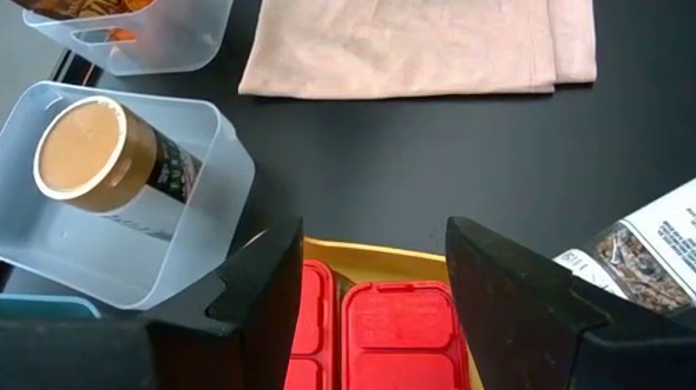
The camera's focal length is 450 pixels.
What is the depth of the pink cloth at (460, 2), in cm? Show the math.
Physical size ~ 24.0 cm
Edges: (263, 2), (591, 2)
Size in pixels = 591 - 263 = 328 px
Depth = focal length * physical size / size in pixels = 450 * 24.0 / 328 = 32.9 cm
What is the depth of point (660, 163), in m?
0.242
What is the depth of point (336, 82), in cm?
32.7
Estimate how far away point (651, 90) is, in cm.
25.8
